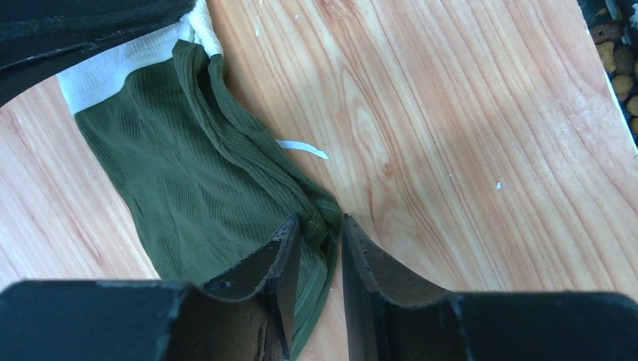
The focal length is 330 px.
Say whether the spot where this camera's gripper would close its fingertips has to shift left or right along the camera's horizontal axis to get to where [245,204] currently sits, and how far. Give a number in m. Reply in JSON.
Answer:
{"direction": "left", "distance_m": 0.039}

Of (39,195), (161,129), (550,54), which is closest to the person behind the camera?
(550,54)

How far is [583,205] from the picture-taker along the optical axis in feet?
0.351

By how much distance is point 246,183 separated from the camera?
0.530ft

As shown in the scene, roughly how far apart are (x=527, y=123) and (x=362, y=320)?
0.083m

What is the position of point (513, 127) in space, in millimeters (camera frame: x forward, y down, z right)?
(109, -19, 64)

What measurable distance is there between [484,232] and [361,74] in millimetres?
77

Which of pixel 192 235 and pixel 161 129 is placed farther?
pixel 192 235

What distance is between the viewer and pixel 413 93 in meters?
0.120

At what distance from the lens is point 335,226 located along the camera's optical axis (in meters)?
0.155

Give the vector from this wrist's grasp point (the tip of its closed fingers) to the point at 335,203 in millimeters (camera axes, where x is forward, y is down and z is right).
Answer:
(2, -8, 7)

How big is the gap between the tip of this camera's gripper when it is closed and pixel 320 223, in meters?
0.005

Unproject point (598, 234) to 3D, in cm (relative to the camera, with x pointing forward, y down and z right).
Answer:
(10.8, 1.7, 9.2)

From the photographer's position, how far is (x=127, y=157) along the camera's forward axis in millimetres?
197

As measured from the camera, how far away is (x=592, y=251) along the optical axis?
0.110 m

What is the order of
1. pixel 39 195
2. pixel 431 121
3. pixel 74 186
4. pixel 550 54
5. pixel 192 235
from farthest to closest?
pixel 39 195 > pixel 74 186 > pixel 192 235 > pixel 431 121 > pixel 550 54

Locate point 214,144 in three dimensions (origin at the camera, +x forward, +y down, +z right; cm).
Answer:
(15.6, -1.9, -5.3)

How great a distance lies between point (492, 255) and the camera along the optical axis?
12.6 centimetres

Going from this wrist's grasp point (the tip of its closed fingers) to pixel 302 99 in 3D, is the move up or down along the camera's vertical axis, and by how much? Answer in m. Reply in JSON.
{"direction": "up", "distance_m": 0.054}

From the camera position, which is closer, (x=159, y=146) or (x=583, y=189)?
(x=583, y=189)

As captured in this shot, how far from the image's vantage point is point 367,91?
0.419ft

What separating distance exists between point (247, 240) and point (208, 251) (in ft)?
0.122

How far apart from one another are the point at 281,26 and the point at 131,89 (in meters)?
0.088

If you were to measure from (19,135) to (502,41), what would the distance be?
1.212ft

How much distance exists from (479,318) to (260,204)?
0.139 metres

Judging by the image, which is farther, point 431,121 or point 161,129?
point 161,129

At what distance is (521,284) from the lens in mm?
125
